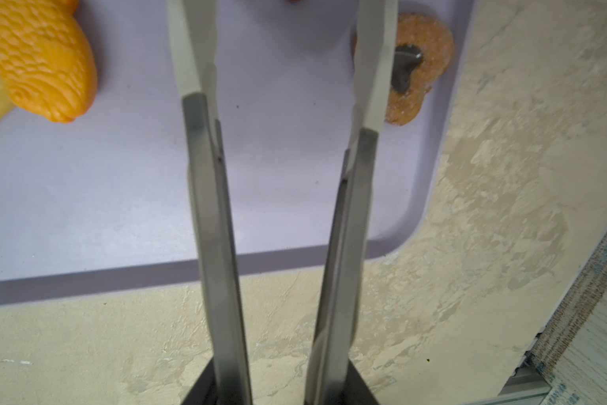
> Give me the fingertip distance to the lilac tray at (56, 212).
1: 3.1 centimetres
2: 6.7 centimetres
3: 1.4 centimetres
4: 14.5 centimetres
4: 14.5 centimetres
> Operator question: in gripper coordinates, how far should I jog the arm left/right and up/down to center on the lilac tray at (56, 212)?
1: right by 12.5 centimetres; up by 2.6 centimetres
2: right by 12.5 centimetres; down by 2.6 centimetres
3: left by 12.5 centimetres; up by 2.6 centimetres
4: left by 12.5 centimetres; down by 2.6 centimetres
3: left by 12.5 centimetres; up by 2.6 centimetres
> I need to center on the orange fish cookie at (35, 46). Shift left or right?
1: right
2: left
2: left
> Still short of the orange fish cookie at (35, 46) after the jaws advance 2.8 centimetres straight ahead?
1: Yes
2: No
1: Yes
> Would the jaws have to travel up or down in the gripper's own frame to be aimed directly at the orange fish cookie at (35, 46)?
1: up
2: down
1: up
